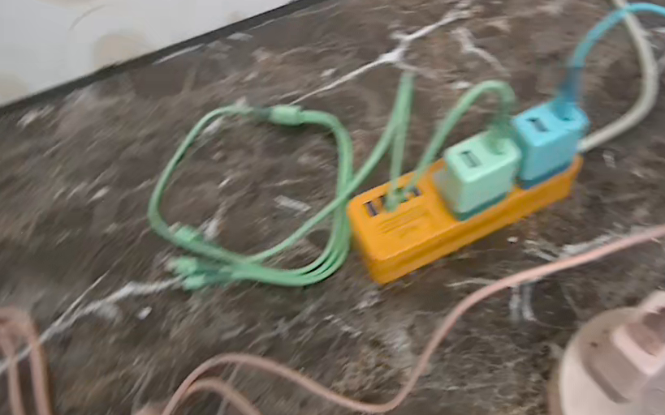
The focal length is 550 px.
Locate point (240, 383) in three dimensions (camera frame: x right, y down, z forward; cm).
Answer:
(-5.4, 9.9, 33.6)

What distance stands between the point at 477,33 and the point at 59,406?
1.345 feet

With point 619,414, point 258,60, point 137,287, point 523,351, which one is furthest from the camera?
point 258,60

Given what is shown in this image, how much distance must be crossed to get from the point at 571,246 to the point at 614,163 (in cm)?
7.9

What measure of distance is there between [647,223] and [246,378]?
11.11 inches

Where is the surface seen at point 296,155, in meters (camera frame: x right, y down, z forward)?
(-0.026, -0.038, 0.422)

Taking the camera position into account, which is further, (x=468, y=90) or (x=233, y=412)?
(x=468, y=90)

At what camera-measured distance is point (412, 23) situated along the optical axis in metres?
0.488

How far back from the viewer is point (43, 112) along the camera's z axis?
1.554 feet

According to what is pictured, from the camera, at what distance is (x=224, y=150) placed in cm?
43.2

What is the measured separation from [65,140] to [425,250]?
11.96 inches

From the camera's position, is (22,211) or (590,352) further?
(22,211)

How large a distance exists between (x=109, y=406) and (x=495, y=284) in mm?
247

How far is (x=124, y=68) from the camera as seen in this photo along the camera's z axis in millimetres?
501

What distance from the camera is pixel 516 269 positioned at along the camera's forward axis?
0.353 meters

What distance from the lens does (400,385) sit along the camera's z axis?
1.063 feet

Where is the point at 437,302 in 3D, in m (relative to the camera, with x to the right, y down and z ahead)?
(0.068, 0.057, 0.347)

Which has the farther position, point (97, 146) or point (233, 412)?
point (97, 146)

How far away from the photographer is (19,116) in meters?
0.475

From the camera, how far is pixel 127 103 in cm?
47.0

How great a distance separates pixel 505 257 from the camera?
359mm

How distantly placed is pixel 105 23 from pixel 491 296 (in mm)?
401

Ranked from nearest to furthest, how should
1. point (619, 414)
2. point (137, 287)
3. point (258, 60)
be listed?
point (619, 414) < point (137, 287) < point (258, 60)
